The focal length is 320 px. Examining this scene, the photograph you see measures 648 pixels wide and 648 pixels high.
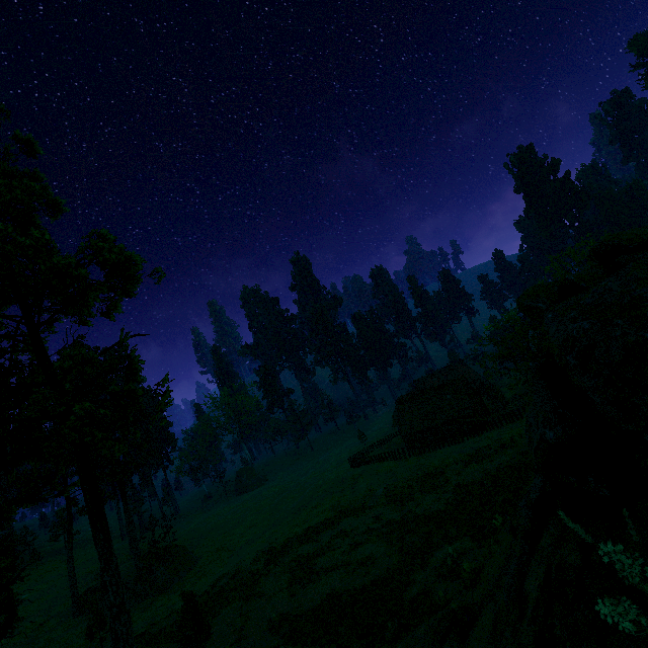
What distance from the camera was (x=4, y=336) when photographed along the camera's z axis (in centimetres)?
1359

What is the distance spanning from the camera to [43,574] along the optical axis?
56.4m

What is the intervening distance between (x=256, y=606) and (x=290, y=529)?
15192 millimetres

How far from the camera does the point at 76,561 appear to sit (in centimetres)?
5928

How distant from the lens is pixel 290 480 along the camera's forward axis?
65375 mm

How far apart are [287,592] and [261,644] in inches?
218

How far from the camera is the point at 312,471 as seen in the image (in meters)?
65.8

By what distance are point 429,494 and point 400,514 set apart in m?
3.63

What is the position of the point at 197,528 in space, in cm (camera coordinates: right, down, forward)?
(-2173, 3516, 5584)

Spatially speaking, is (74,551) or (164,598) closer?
(164,598)

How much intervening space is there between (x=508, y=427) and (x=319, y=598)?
28575 mm

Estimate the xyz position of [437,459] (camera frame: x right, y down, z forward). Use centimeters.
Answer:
(1292, 1533, 3675)

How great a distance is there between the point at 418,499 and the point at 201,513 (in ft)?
192

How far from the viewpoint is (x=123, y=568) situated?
161 ft

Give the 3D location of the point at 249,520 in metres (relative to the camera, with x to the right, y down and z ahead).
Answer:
(-10.92, 28.91, 47.56)

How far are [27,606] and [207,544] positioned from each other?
88.6 feet

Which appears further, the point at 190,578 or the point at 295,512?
the point at 295,512

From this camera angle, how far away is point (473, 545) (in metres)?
14.3

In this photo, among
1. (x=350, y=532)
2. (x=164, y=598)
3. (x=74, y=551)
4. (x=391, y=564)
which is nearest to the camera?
(x=391, y=564)

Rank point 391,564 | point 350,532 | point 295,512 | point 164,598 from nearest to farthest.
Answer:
point 391,564, point 350,532, point 164,598, point 295,512

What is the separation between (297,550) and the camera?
95.8 feet

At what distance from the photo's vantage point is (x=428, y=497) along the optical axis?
94.8ft

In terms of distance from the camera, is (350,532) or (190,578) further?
(190,578)
